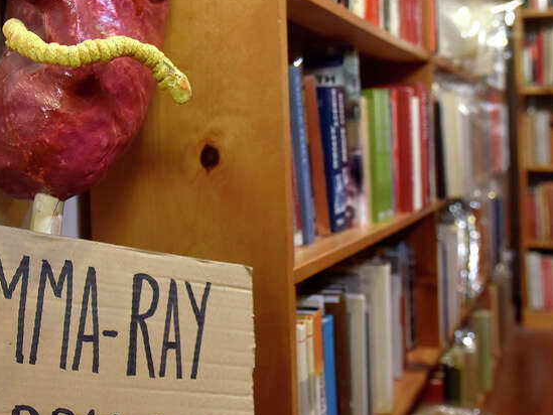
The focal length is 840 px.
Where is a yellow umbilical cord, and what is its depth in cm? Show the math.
Position in the image: (100, 54)
Opposite edges: (3, 33), (186, 79)
Size in the image = sqrt((186 - 3)^2 + (79 - 33)^2) = 189 px
Physical size: about 15.9 cm
Distance = focal length * physical size / size in the image = 840 * 15.9 / 189 = 70.7 cm
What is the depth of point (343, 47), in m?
1.35
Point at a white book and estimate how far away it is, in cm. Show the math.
Position in the image: (379, 332)
Opposite edges: (376, 261), (384, 413)
Size in the image = sqrt((384 - 376)^2 + (413 - 261)^2) = 152 px
Physical size: about 24.5 cm
Distance = focal length * physical size / size in the image = 840 * 24.5 / 152 = 135.4 cm
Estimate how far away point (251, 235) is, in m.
0.90
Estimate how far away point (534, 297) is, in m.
3.12
